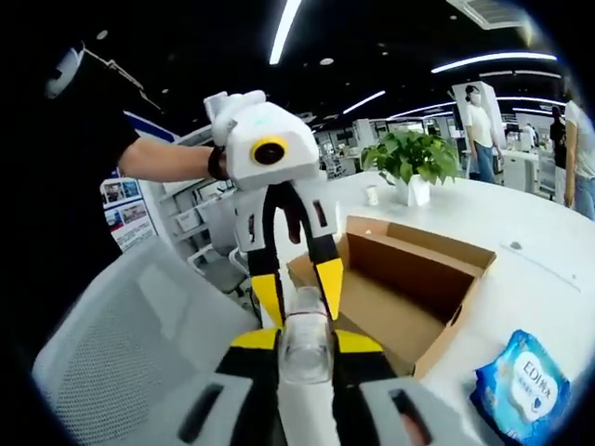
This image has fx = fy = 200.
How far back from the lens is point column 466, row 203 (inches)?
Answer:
Point column 466, row 203 has a depth from the camera of 22.4 in.
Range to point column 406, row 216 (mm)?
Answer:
The distance between the lens and point column 406, row 216 is 625 mm.
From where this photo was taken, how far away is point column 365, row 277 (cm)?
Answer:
The z-distance from the camera to point column 365, row 277 is 39.9 cm.
